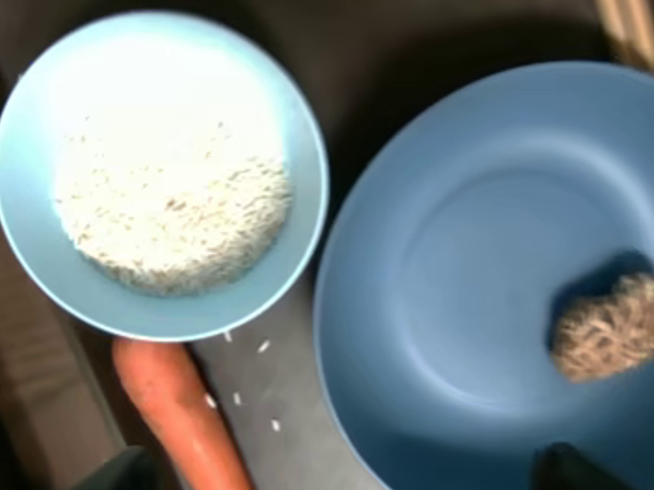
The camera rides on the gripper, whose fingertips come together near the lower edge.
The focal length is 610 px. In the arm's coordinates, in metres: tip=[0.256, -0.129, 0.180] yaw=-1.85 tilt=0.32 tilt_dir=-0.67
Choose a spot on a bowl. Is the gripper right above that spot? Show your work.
Bowl: at (571, 179)
Where the gripper would land: (293, 272)
Offset right in the image ≈ 0.128 m
Offset up in the image ≈ 0.043 m
Image right, in the arm's axes = (cos(yaw), sin(yaw)) = (cos(-1.85), sin(-1.85)) = (-0.276, -0.961)
Image up, in the arm's axes = (-sin(yaw), cos(yaw)) = (0.961, -0.276)
Move = offset right * image right + offset up * image up = 0.128 * (-0.276, -0.961) + 0.043 * (0.961, -0.276) = (0.006, -0.135) m
Target = tip + move = (0.256, -0.129) + (0.006, -0.135) = (0.262, -0.264) m
Distance to move = sqrt(0.006^2 + (-0.135)^2) = 0.135 m
Lined up (within 0.02 m)? 0.135 >= 0.02, so no
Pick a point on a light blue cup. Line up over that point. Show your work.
Light blue cup: at (149, 54)
Where the gripper would land: (293, 272)
Offset right in the image ≈ -0.055 m
Offset up in the image ≈ 0.089 m
Image right, in the arm's axes = (cos(yaw), sin(yaw)) = (cos(-1.85), sin(-1.85)) = (-0.276, -0.961)
Image up, in the arm's axes = (-sin(yaw), cos(yaw)) = (0.961, -0.276)
Move = offset right * image right + offset up * image up = -0.055 * (-0.276, -0.961) + 0.089 * (0.961, -0.276) = (0.101, 0.028) m
Target = tip + move = (0.256, -0.129) + (0.101, 0.028) = (0.357, -0.101) m
Distance to move = sqrt(0.101^2 + 0.028^2) = 0.105 m
Lined up before moving (within 0.02 m)? 0.105 >= 0.02, so no
